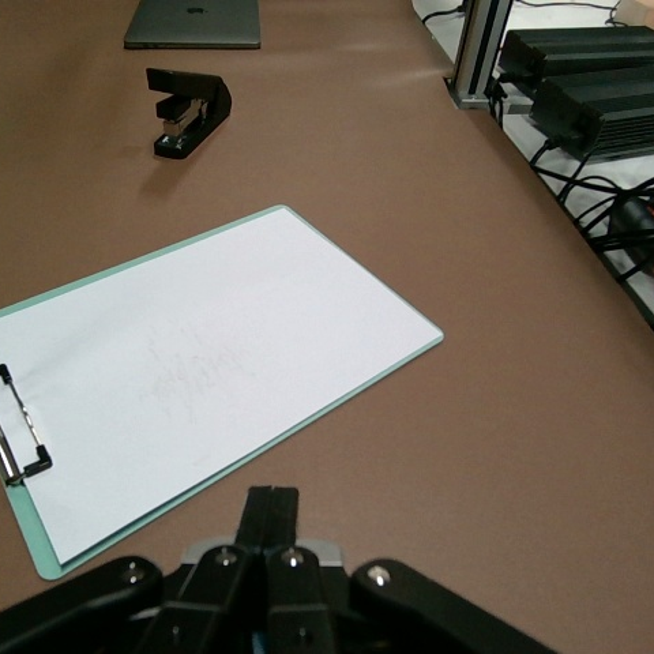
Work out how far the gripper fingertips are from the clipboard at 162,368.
23.2cm

